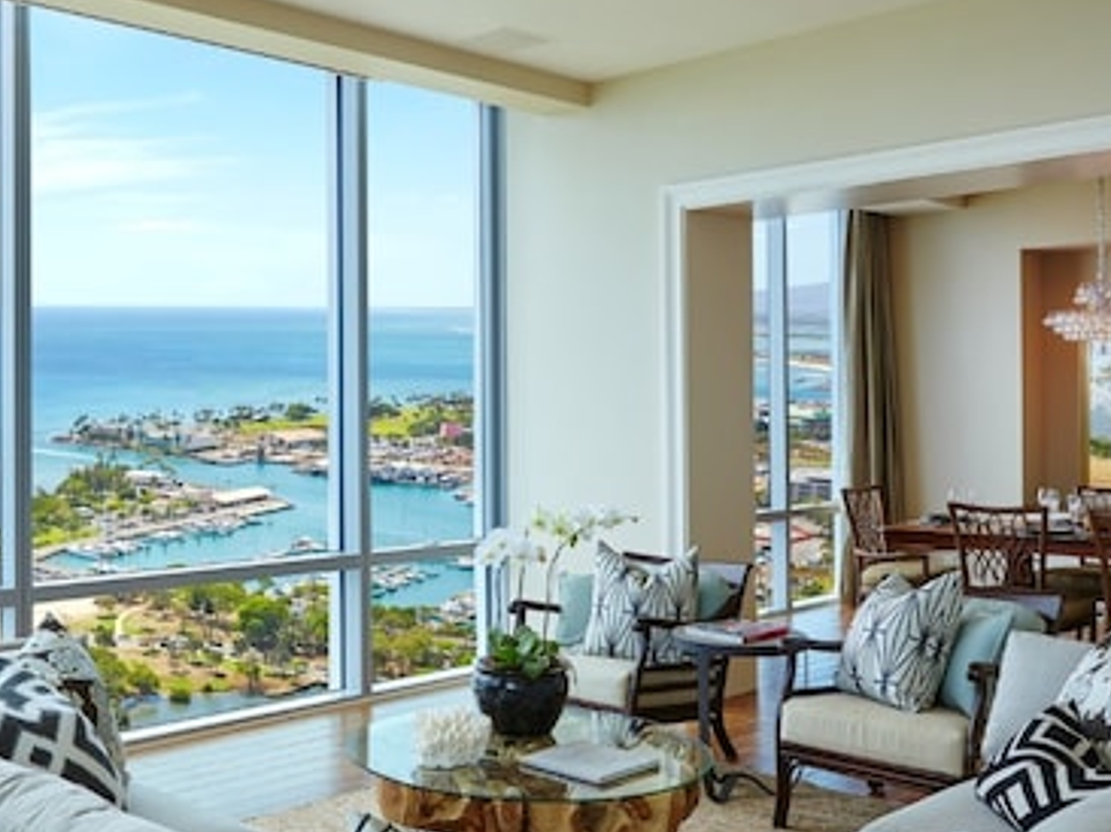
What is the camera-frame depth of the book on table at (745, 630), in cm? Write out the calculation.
Edges: (689, 631), (789, 628)
Physical size across the view ≈ 38.6 cm
Size in pixels = sqrt((789 - 689)^2 + (631 - 628)^2) = 100 px
Focal length ≈ 1290 px
Depth = focal length * physical size / size in pixels = 1290 * 38.6 / 100 = 497.9 cm
